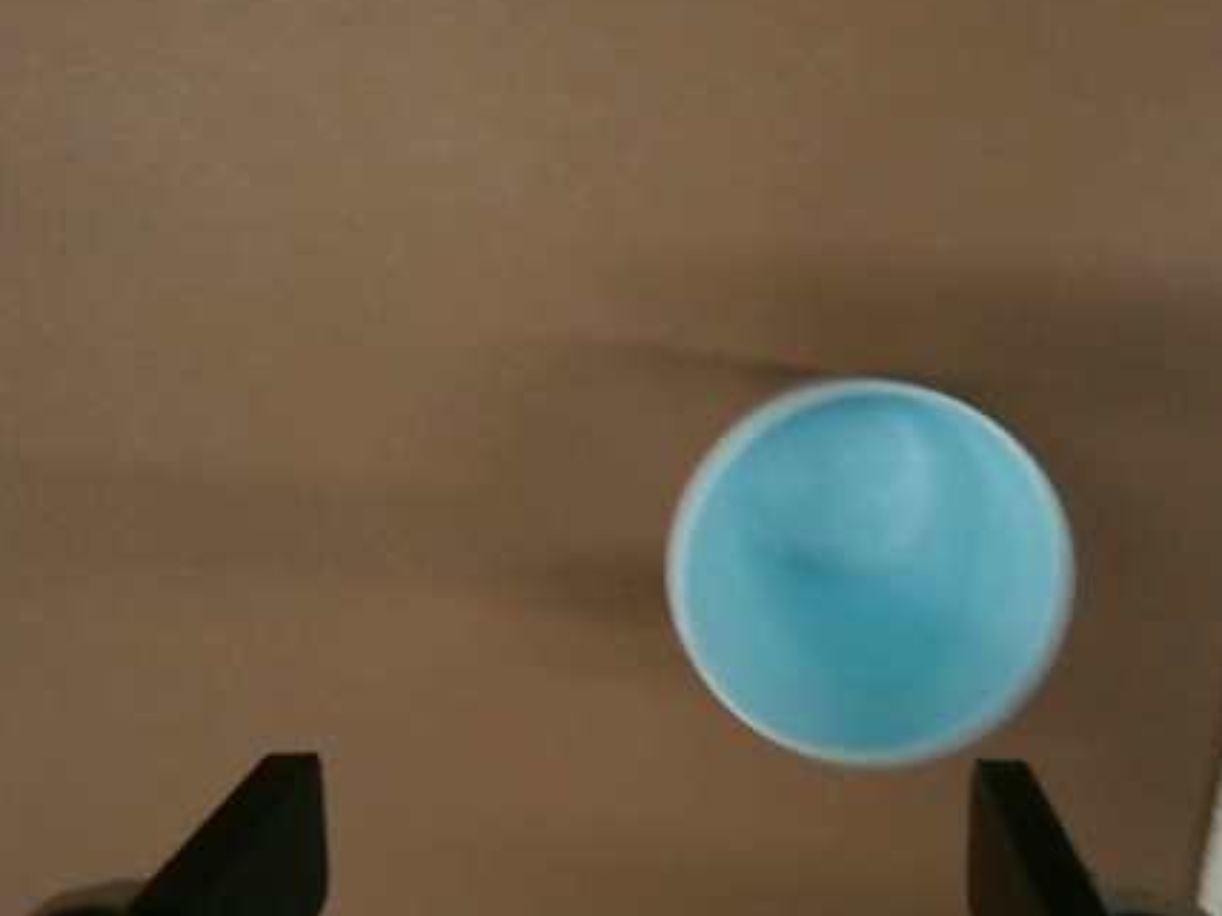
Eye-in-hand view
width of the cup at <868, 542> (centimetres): 8
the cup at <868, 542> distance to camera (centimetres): 29
